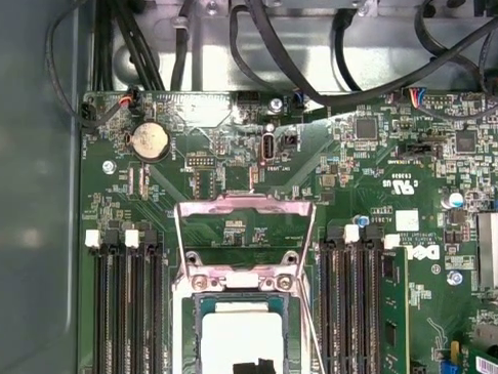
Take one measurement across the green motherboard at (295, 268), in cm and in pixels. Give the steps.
Actual span ≈ 22.5 cm
Edge pixels: (80, 266), (479, 271)
Span in pixels = √((479 − 80)² + (271 − 266)²) = 399 px
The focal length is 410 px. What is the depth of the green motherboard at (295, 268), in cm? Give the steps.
Distance from the camera = focal length × actual span ÷ span in pixels = 410 × 22.5 ÷ 399 = 23.1 cm
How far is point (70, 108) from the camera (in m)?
0.201
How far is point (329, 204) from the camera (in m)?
0.230
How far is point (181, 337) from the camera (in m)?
0.222
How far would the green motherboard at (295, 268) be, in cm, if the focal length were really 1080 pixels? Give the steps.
Distance from the camera = focal length × actual span ÷ span in pixels = 1080 × 22.5 ÷ 399 = 60.9 cm
